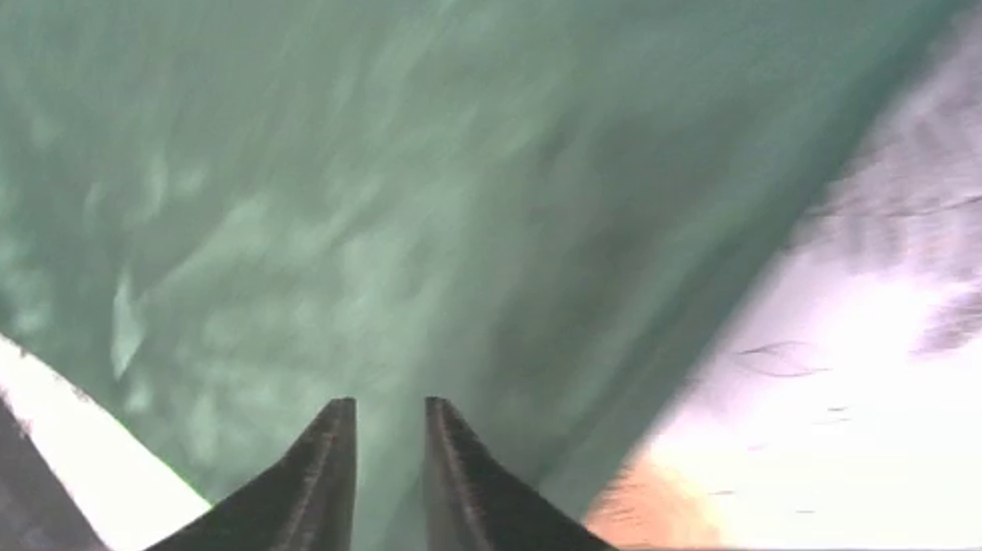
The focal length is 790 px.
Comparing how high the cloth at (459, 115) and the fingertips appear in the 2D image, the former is higher.
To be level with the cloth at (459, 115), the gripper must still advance 5.5 centimetres.
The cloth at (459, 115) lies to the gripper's right.
